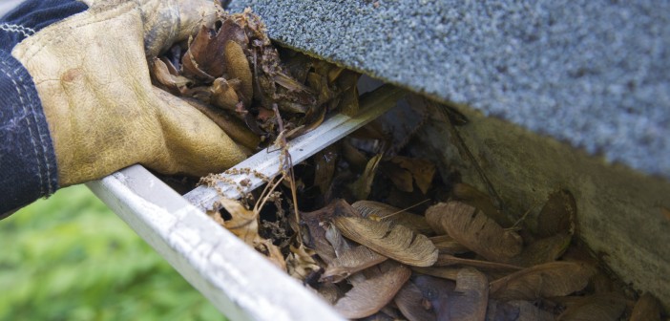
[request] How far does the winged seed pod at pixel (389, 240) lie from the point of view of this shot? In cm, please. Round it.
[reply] 40 cm.
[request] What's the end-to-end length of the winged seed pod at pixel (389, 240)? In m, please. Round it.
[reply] 0.05 m.
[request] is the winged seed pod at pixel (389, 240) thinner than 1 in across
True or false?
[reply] True.
